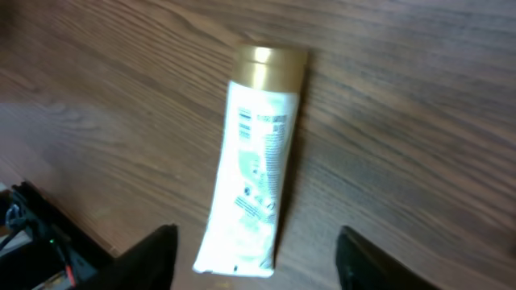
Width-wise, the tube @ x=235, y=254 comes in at 0.05 m.
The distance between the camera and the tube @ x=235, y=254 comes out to 0.22 m.
